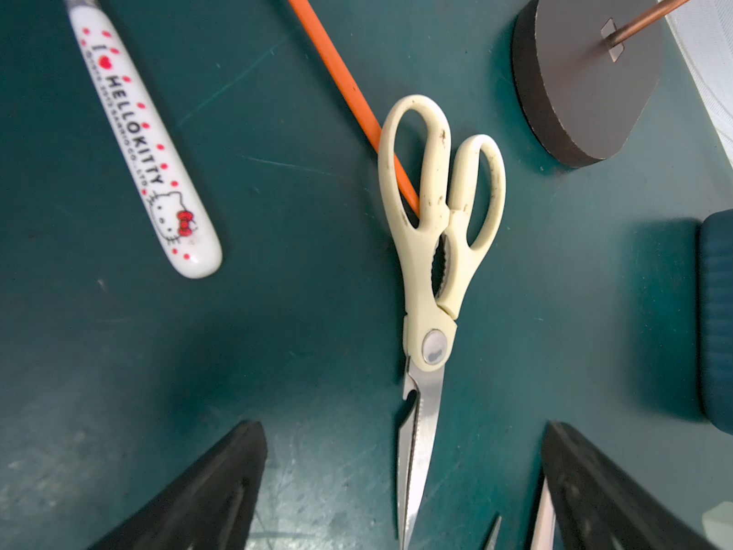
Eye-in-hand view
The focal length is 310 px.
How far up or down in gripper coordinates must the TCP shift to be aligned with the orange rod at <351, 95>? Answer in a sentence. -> The TCP, moving up or down in the gripper's own frame to center on the orange rod at <351, 95>, needs to go 9.0 centimeters up.
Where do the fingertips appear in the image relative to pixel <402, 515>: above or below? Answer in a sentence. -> The fingertips appear above pixel <402, 515> in the image.
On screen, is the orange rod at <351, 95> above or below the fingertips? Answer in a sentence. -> In the shot, the orange rod at <351, 95> is above the fingertips.
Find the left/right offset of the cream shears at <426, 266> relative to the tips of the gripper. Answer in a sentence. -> The lateral shift required before the jaws line up with the cream shears at <426, 266> is 1.0 centimeters right.
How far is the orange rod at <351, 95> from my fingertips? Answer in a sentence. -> The orange rod at <351, 95> sits 13.1 centimeters from the gripper's fingertips.
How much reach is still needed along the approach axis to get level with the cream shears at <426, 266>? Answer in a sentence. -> Counting only the direction the gripper points, the cream shears at <426, 266> are ahead of the jaw tips by 6.5 centimeters.
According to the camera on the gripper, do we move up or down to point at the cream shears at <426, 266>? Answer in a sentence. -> In my own camera frame, to point at the cream shears at <426, 266> I have to go up.
